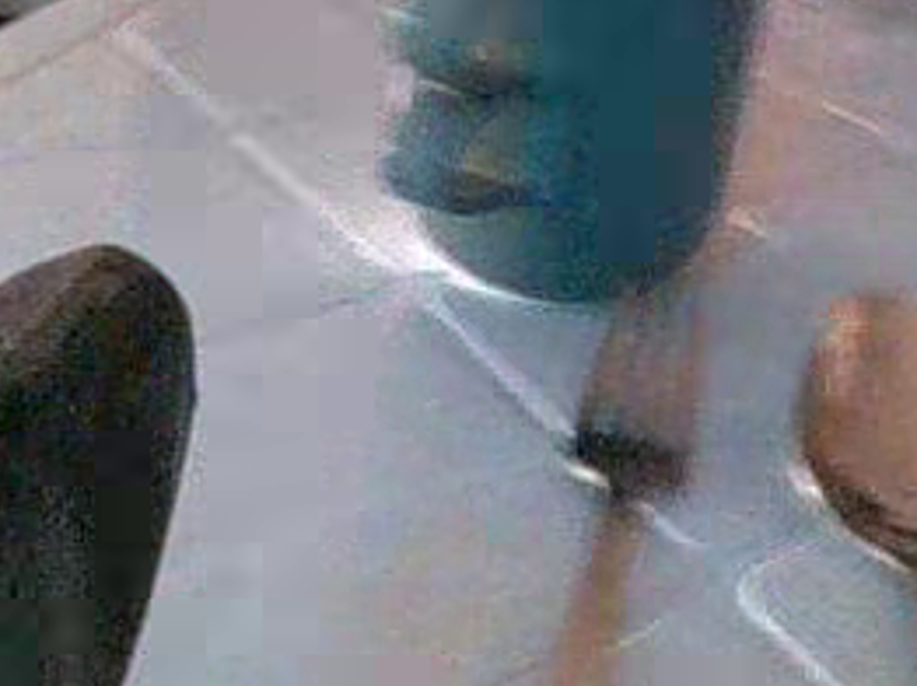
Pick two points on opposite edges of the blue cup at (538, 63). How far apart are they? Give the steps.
True size ≈ 7.1 cm
Endpoints: (402, 37), (738, 103)
Apparent size = sqrt((738 - 402)^2 + (103 - 37)^2) = 342 px
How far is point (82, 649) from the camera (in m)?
0.080
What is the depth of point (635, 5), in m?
0.269
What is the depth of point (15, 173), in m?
0.332
